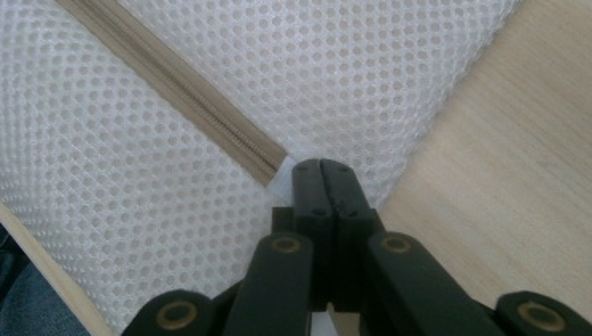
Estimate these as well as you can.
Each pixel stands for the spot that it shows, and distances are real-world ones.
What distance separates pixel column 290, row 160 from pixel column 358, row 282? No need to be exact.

Approx. 4 centimetres

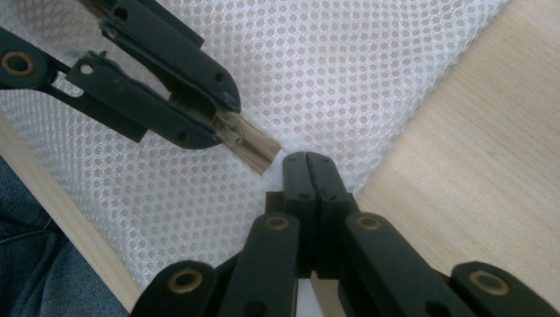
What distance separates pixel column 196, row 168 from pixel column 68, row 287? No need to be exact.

Approx. 15 centimetres

